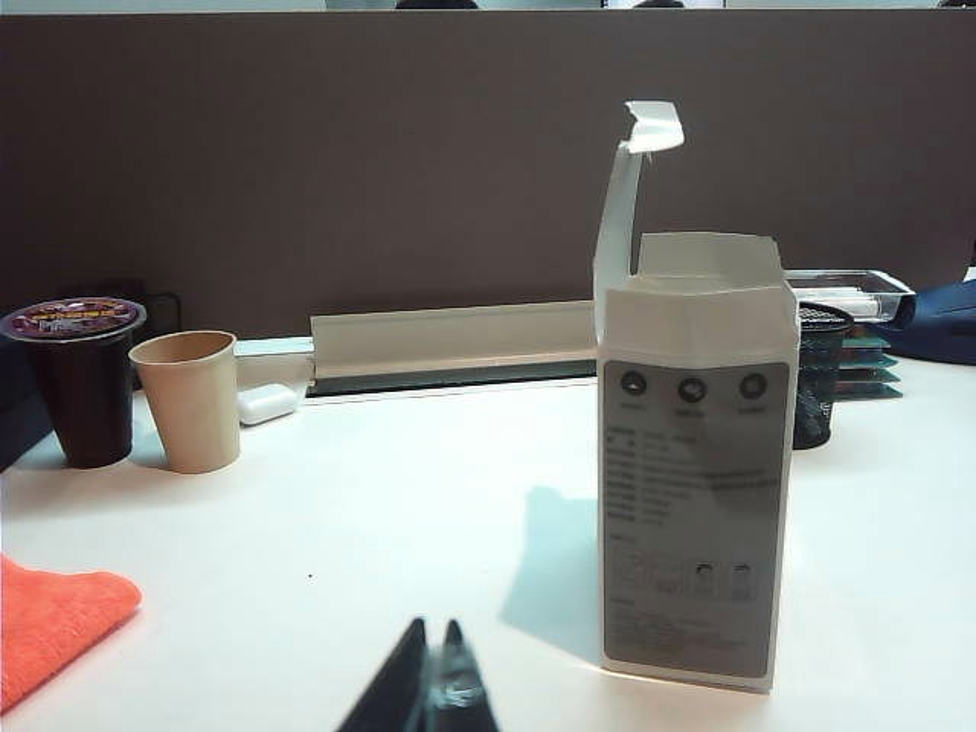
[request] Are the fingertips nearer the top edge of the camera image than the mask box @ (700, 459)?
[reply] no
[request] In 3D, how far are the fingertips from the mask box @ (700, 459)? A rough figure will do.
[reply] 21 cm
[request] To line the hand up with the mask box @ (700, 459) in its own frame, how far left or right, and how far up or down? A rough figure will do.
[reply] right by 9 cm and down by 9 cm
